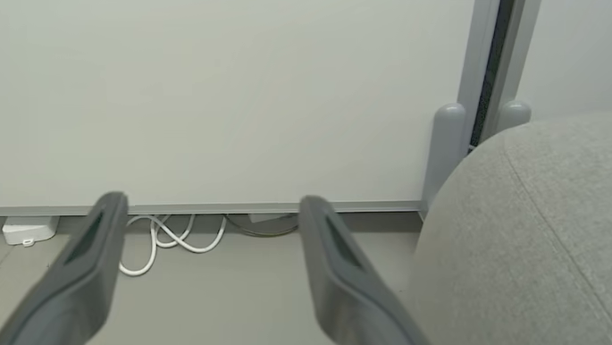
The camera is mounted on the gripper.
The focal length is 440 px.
Depth of pixel (340, 258) from the viewer in cm? Use a full sentence.
The distance between the lens and pixel (340, 258) is 8.9 centimetres.
Depth of pixel (326, 176) from the viewer in cm? Use a full sentence.
The distance between the lens and pixel (326, 176) is 69.9 centimetres.
Depth of pixel (464, 231) from the viewer in cm? Use a full sentence.
The distance between the lens and pixel (464, 231) is 34.0 centimetres.
Depth of pixel (192, 197) from the viewer in cm? Use a full sentence.
The distance between the lens and pixel (192, 197) is 70.9 centimetres.
